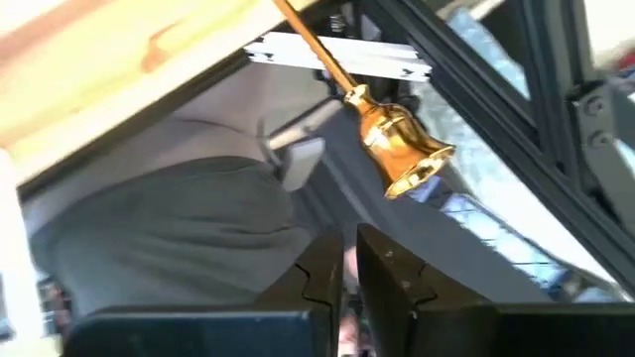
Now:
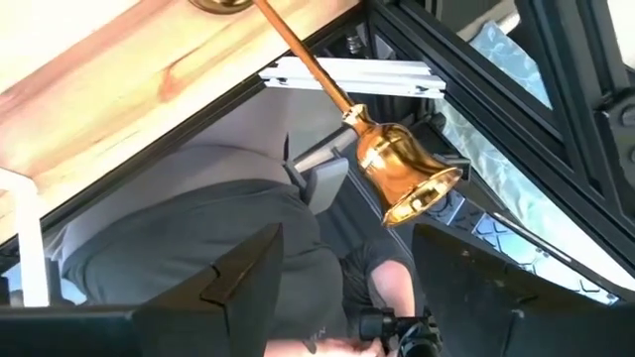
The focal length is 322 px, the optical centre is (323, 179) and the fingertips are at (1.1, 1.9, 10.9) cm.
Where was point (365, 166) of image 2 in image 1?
[369, 144]
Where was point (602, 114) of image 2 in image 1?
[572, 103]
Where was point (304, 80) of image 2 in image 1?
[288, 58]
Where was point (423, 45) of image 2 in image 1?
[411, 29]
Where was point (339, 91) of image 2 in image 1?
[342, 71]
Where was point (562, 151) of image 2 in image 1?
[534, 136]
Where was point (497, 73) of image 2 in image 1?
[479, 61]
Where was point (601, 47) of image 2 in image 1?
[576, 42]
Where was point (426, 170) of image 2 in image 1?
[426, 149]
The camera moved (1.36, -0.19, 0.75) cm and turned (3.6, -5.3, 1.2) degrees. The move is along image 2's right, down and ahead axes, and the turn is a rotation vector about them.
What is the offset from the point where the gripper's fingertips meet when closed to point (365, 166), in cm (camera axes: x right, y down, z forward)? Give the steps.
Match in image 1: (369, 144)
Lens distortion: small
With the camera's turn undone = (369, 144) rotated by (-3.6, 5.3, -1.2) degrees = (399, 163)
Shift in x = 399 - 365 = 34 px
Pixels from centre = 399 - 323 = 76 px
Depth = (focal length * move right - pixels from centre * move ahead) / shift = (322 * 1.36 - 76 * 0.75) / 34 = (437.92 - 57) / 34 = 380.92 / 34 = 11.2 cm
Right of the camera = (x - centre x) * depth / focal length = (365 - 323) * 11.2 / 322 = 1.5 cm
Down from the camera = (y - centre y) * depth / focal length = (166 - 179) * 11.2 / 322 = -0.5 cm
From the fingertips = (right, down, depth) - fingertips = (1.5, -0.5, 11.2) - (1.1, 1.9, 10.9) = (0.4, -2.4, 0.3) cm
Between the fingers? no
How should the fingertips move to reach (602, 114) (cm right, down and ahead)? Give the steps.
Match in image 1: (572, 103)
Lens distortion: small
With the camera's turn undone = (572, 103) rotated by (-3.6, 5.3, -1.2) degrees = (618, 113)
Shift in x = 618 - 602 = 16 px
Pixels from centre = 618 - 323 = 295 px
Depth = (focal length * move right - pixels from centre * move ahead) / shift = (322 * 1.36 - 295 * 0.75) / 16 = (437.92 - 221.25) / 16 = 216.67 / 16 = 13.5 cm
Right of the camera = (x - centre x) * depth / focal length = (602 - 323) * 13.5 / 322 = 11.7 cm
Down from the camera = (y - centre y) * depth / focal length = (114 - 179) * 13.5 / 322 = -2.7 cm
From the fingertips = (right, down, depth) - fingertips = (11.7, -2.7, 13.5) - (1.1, 1.9, 10.9) = (10.6, -4.6, 2.6) cm
Between the fingers? no
